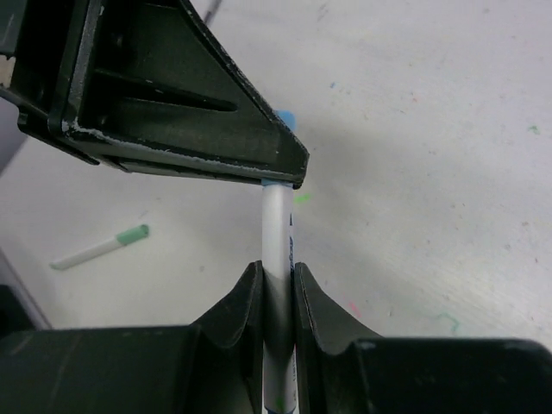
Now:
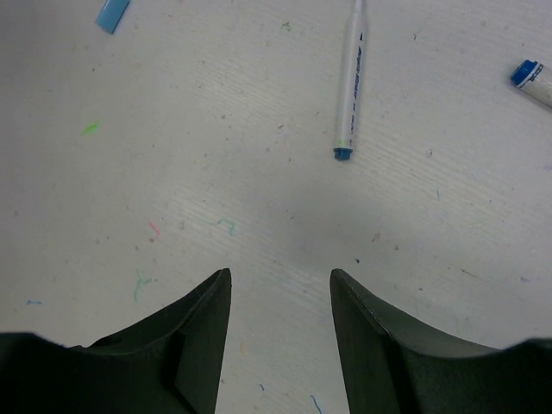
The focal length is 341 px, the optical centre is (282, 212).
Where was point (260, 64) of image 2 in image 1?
[501, 160]
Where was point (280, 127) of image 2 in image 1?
[525, 223]
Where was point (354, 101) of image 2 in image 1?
out of view
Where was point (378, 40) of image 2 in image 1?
out of view
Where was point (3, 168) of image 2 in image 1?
[202, 224]
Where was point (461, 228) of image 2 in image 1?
out of view
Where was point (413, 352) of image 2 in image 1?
on the gripper
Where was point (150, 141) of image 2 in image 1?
[365, 219]
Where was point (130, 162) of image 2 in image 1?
[339, 236]
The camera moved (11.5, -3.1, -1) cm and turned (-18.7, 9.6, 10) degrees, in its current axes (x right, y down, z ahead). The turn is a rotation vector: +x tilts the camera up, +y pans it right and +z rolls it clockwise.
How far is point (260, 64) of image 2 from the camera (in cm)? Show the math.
In image 1: (501, 160)
Lens distortion: small
With the camera's turn undone = (501, 160) rotated by (18.7, -9.6, -10) degrees = (426, 11)
Shift in x = 426 - 260 = 166 px
Pixels from centre = 426 - 282 = 144 px
Depth = (focal length * move right - pixels from centre * move ahead) / shift = (341 * 11.5 - 144 * (-1)) / 166 = (3921.5 - (-144)) / 166 = 4065.5 / 166 = 24.5 cm
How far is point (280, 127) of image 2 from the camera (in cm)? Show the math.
In image 1: (525, 223)
Lens distortion: small
With the camera's turn undone = (525, 223) rotated by (18.7, -9.6, -10) degrees = (448, 77)
Shift in x = 448 - 280 = 168 px
Pixels from centre = 448 - 282 = 166 px
Depth = (focal length * move right - pixels from centre * move ahead) / shift = (341 * 11.5 - 166 * (-1)) / 168 = (3921.5 - (-166)) / 168 = 4087.5 / 168 = 24.3 cm
